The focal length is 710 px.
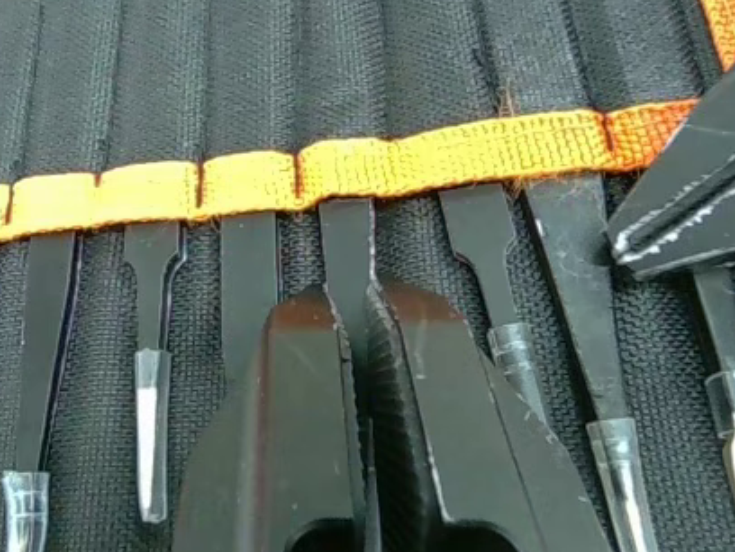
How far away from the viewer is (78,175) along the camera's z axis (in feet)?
0.363

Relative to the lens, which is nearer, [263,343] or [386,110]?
[263,343]

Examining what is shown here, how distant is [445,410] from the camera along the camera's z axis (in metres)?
0.069

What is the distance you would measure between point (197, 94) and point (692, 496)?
0.302 ft

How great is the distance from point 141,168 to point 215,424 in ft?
0.181

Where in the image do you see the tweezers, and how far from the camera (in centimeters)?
(348, 262), 10.6 centimeters

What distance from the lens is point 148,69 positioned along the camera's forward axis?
117 millimetres

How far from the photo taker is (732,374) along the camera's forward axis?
0.323 feet

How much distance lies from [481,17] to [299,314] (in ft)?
0.210

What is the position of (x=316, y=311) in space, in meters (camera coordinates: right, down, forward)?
(-0.006, 0.004, 0.087)

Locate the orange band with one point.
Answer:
(253, 177)

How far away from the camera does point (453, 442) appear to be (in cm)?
6.5

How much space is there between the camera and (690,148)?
9.2 centimetres

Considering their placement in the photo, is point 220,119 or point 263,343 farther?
point 220,119

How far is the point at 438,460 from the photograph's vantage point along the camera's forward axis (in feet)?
0.208

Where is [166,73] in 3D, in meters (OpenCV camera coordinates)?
(-0.034, -0.035, 0.117)

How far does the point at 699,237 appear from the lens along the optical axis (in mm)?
91

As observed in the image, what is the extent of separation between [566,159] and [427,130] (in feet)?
0.068
